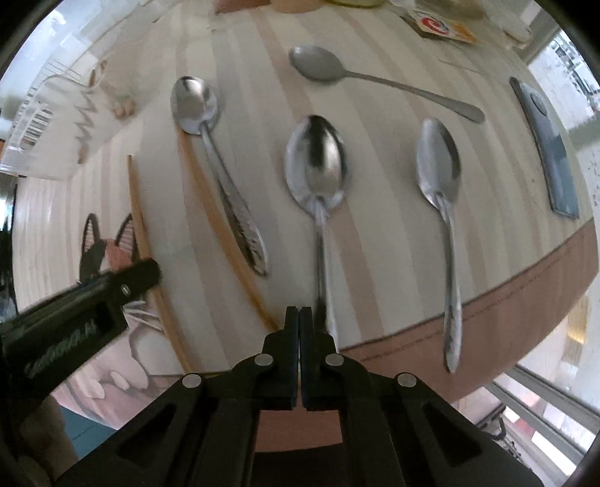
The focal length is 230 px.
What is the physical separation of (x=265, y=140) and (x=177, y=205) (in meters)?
0.071

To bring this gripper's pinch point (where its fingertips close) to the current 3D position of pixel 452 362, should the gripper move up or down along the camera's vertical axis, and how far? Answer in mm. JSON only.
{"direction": "down", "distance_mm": 33}

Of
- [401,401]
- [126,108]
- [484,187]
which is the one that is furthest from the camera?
[126,108]

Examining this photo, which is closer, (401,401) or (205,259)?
(401,401)

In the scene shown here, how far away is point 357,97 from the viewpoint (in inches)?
4.89

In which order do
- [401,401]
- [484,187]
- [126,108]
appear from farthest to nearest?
[126,108], [484,187], [401,401]

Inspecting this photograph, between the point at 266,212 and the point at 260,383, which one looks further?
the point at 266,212

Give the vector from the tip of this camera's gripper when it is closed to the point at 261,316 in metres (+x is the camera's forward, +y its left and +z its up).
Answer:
(-0.001, 0.022, 0.002)

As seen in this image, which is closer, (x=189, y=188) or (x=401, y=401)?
(x=401, y=401)

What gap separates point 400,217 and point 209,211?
113 millimetres

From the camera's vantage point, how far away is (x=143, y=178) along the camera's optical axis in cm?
14.0

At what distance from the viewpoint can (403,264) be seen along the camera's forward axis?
0.120 meters

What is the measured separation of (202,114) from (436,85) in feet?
0.587

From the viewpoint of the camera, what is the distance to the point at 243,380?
6.5 cm

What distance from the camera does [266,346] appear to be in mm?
85

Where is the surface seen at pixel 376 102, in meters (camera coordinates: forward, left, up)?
(0.123, -0.053, 0.103)

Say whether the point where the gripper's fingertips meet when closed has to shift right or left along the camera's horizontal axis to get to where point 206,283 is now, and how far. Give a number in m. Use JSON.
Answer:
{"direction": "left", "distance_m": 0.057}

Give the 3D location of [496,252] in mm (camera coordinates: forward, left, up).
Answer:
(113, -134, 3)

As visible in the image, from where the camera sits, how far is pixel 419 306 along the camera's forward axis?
11.9cm

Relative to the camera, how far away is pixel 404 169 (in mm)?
121

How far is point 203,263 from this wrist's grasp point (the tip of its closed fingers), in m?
0.067

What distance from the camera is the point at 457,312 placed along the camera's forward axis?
0.115 meters

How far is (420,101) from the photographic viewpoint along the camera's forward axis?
119 millimetres

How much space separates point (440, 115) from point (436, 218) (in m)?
0.080

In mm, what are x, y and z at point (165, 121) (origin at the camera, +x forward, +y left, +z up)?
(140, 107, 109)

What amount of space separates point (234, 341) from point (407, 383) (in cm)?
10.1

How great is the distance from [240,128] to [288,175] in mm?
52
